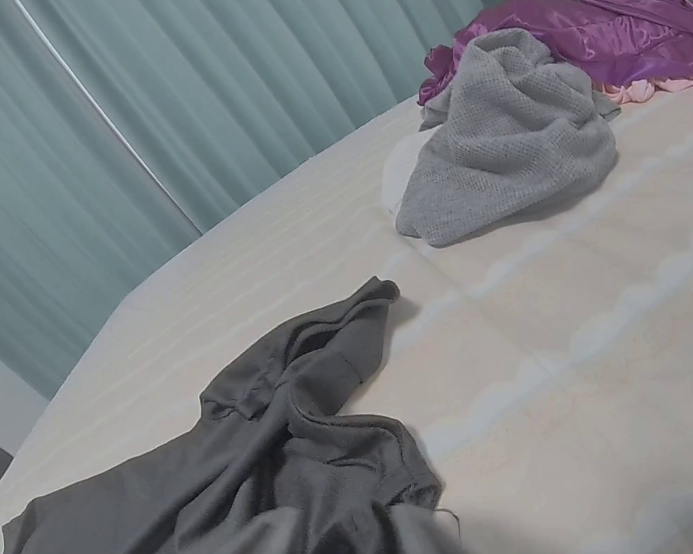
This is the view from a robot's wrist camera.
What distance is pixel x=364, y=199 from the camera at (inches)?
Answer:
roughly 17.8 inches
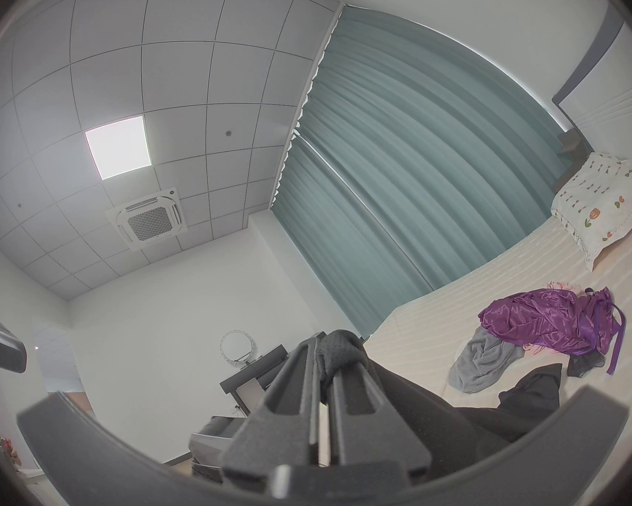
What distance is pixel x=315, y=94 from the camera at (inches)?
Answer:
roughly 70.7 inches
